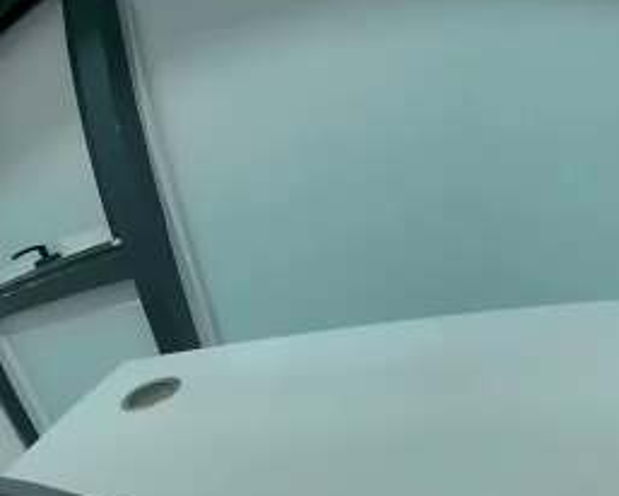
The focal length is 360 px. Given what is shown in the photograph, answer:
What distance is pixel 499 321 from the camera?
1.231ft

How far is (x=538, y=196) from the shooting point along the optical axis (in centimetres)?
72.6

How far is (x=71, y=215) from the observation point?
3.314ft

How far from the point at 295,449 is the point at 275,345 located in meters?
0.194

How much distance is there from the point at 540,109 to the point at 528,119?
3.3cm

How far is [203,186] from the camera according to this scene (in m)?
0.895

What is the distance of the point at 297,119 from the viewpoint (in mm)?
823

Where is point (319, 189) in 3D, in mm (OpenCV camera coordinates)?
(20, -129, 835)

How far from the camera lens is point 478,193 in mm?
757

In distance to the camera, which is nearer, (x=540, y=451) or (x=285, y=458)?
(x=540, y=451)

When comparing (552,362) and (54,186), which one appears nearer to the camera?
(552,362)

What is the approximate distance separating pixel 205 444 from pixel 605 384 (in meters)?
0.327

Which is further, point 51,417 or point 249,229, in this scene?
point 51,417

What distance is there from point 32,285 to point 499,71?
51.37 inches

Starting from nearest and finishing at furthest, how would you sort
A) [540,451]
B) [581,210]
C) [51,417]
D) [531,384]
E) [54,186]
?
[540,451] → [531,384] → [581,210] → [54,186] → [51,417]

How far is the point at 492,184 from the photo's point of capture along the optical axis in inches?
29.40

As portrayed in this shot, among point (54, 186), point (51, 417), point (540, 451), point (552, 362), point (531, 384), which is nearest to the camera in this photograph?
point (540, 451)

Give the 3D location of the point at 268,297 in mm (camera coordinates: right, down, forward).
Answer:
(-101, 117, 904)

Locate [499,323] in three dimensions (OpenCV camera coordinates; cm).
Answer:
(20.9, 7.2, 36.8)

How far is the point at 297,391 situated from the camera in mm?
303

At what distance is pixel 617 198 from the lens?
2.232ft

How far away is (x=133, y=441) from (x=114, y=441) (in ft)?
0.075

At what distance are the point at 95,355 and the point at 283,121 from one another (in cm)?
87.0
